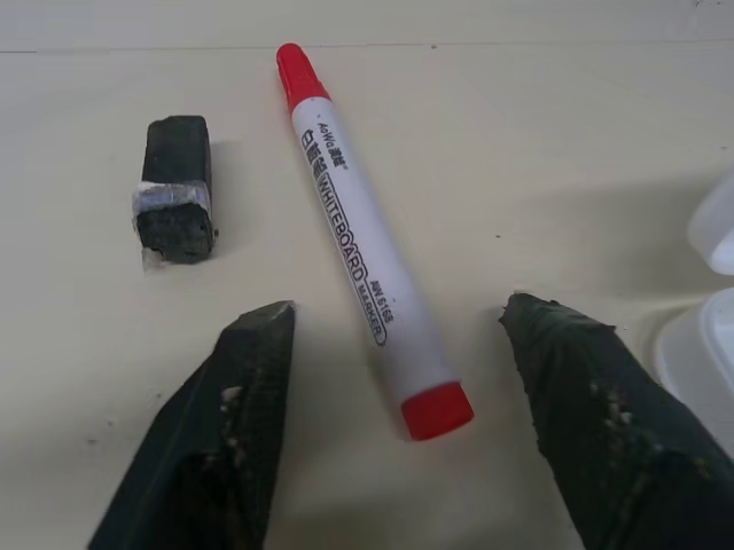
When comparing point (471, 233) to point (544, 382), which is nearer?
point (544, 382)

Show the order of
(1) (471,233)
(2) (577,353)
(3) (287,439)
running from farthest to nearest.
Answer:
(1) (471,233) → (3) (287,439) → (2) (577,353)

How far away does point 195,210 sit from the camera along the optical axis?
0.344 ft

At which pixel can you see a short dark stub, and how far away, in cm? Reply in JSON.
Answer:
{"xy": [176, 189], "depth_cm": 10.6}

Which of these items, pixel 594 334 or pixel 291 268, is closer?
pixel 594 334

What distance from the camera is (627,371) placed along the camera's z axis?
0.219 feet

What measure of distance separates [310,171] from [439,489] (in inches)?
3.57

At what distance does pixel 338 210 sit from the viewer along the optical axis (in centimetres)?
11.7

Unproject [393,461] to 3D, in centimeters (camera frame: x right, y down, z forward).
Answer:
(0.6, 3.8, 9.5)

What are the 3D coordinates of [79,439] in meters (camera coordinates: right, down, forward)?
(-0.057, 0.032, 0.090)

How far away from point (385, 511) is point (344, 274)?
0.06 m

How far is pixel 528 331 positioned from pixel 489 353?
1.8 centimetres

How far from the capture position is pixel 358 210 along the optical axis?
116 millimetres

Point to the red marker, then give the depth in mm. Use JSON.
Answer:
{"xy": [365, 235], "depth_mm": 112}

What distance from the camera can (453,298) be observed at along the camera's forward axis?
0.12 meters

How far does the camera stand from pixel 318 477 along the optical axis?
9.1 centimetres

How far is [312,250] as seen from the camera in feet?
0.40

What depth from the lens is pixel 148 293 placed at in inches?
4.36

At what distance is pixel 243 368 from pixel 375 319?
3.8cm
